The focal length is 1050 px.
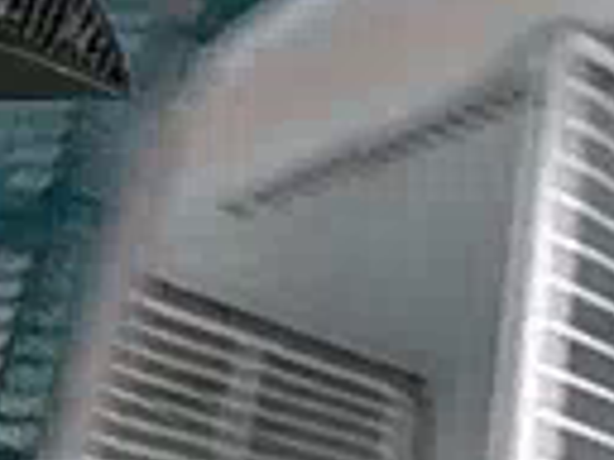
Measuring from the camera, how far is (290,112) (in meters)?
0.527

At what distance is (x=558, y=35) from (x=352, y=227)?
0.251m

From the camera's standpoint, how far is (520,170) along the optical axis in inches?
20.73

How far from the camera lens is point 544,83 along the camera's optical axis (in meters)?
0.405

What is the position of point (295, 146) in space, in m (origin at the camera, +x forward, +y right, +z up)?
(0.555, -0.004, 0.043)

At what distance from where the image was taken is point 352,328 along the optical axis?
0.823 m

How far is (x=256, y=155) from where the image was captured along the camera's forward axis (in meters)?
0.574

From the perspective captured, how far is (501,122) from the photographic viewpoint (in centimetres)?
48.9

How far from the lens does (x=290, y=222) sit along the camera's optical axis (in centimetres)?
65.4

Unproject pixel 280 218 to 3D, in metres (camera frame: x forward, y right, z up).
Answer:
(0.646, -0.014, 0.007)

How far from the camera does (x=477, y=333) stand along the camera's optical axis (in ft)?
2.549

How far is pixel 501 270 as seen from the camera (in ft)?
2.169

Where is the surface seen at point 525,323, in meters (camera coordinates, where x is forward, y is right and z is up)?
(0.356, 0.076, -0.033)
